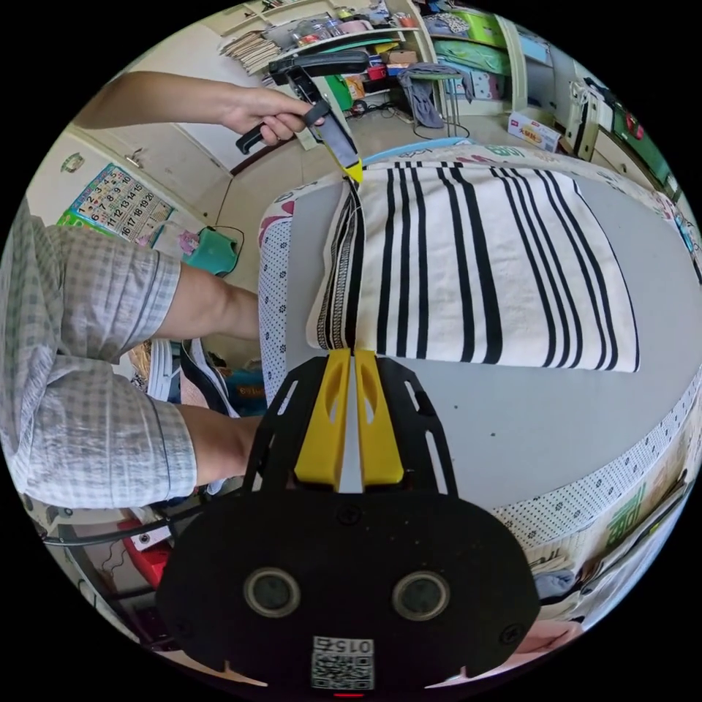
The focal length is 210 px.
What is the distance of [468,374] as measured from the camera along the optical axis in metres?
0.246

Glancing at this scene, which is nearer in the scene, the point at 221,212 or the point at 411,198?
the point at 411,198

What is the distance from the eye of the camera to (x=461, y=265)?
0.231m

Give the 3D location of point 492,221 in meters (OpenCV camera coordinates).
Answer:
(0.200, -0.194, 0.218)

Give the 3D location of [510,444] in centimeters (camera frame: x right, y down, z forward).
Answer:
(20.9, 11.7, 21.1)

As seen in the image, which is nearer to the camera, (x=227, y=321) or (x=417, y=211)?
(x=417, y=211)

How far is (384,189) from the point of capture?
28.6 cm

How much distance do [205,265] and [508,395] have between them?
76.38 inches

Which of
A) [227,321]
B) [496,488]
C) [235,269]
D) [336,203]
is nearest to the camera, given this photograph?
[496,488]

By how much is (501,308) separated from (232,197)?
308.9cm

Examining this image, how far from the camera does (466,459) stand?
22.7 centimetres

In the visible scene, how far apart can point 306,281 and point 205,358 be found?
2.119ft

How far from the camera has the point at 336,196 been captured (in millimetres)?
343

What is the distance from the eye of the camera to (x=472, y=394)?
240mm

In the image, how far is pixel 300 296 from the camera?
13.52 inches

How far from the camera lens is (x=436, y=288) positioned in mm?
239

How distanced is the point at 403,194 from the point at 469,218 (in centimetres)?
11.4

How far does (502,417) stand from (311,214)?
19.24 inches

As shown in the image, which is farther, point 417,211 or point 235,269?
point 235,269

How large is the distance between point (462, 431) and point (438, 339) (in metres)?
0.124

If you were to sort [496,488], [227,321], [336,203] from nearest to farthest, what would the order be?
[496,488], [336,203], [227,321]

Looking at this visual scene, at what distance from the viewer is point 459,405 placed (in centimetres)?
24.2

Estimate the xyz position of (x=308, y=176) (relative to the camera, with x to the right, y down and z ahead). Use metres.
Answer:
(-0.417, -1.670, 1.459)
